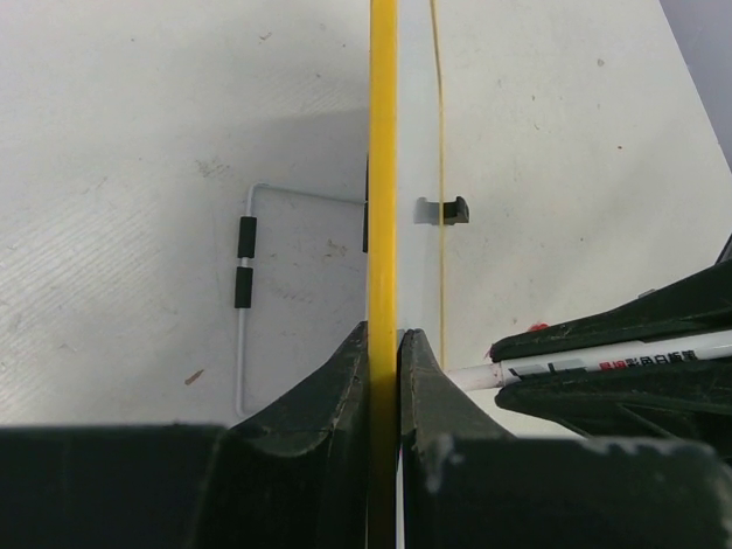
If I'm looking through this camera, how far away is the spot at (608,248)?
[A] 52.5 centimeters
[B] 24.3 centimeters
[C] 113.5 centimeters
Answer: [A]
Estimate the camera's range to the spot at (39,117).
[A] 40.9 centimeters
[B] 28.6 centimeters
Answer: [B]
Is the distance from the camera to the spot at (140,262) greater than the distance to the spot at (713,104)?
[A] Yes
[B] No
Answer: [B]
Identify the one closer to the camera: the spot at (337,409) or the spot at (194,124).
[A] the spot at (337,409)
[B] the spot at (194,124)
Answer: [A]
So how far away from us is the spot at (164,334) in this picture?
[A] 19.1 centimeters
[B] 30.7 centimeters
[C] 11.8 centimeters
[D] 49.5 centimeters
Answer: [B]
